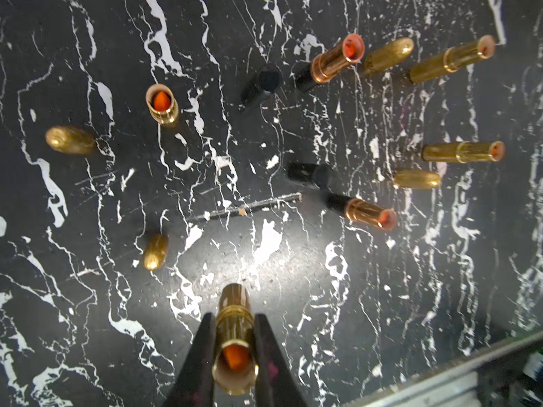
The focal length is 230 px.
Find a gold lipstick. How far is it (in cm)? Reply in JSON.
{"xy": [235, 338], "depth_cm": 7.8}
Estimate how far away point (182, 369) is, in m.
0.065
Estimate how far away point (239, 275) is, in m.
0.226
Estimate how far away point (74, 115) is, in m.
0.179
